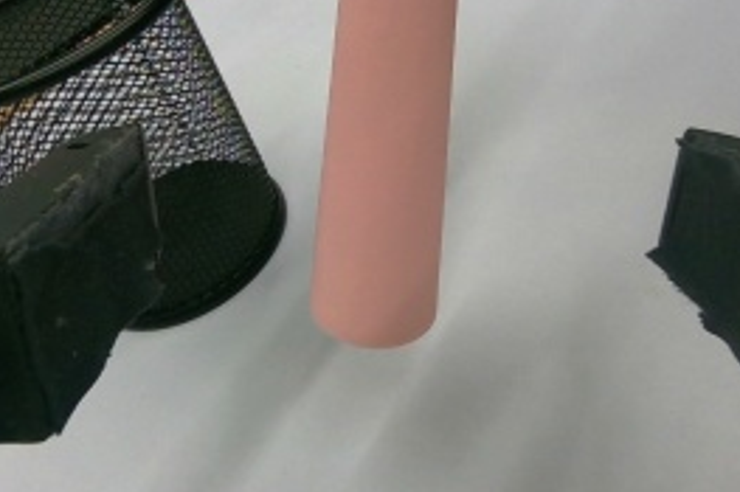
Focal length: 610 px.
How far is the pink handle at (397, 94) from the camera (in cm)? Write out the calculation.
Physical size ≈ 2.3 cm
Edge pixels: (332, 90), (447, 98)
Apparent size = √((447 − 332)² + (98 − 90)²) = 115 px
Depth = focal length × physical size ÷ apparent size = 610 × 2.3 ÷ 115 = 12.2 cm
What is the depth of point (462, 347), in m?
0.175
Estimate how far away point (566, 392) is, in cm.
15.8
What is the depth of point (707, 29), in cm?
25.7
